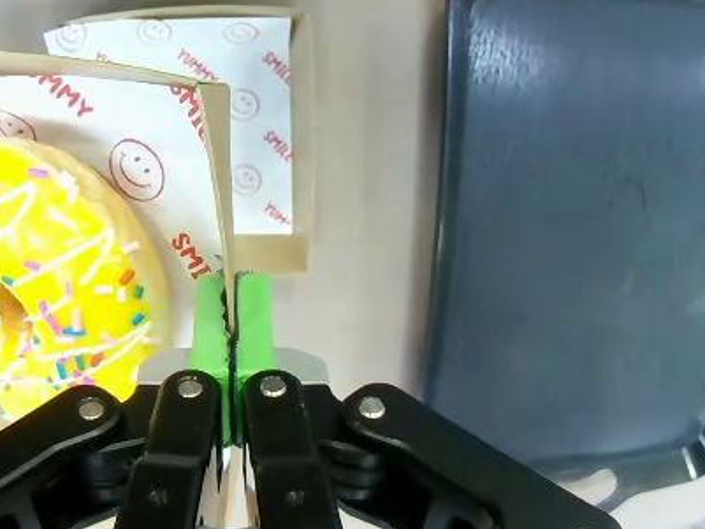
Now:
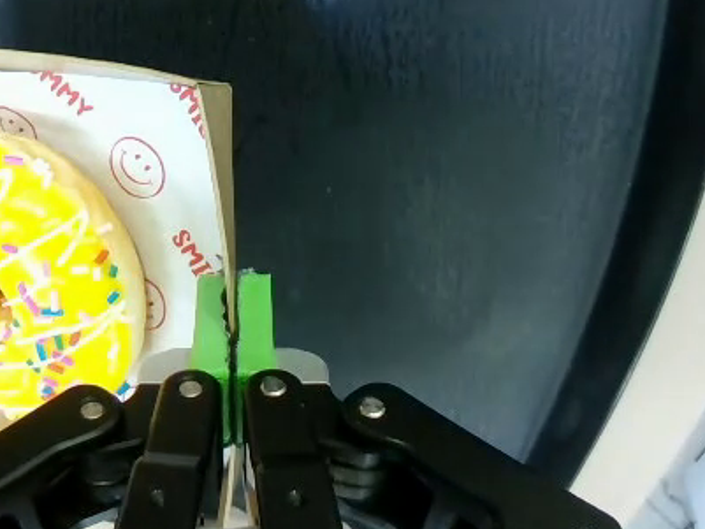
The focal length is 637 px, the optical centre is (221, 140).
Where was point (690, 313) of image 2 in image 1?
out of view
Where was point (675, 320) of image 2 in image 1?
out of view
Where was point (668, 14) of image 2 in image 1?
out of view
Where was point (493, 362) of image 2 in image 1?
out of view
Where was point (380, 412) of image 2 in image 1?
on the gripper
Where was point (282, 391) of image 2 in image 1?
on the gripper
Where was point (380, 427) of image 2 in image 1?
on the gripper
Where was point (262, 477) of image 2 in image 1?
on the gripper
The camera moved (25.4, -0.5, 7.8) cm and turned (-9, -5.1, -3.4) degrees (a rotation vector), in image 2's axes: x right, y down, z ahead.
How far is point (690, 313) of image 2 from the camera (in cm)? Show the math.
In image 1: out of view, so can't triangulate
Depth by eye ≈ 22.7 cm
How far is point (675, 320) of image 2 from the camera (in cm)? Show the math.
In image 1: out of view, so can't triangulate
Depth by eye ≈ 23.0 cm
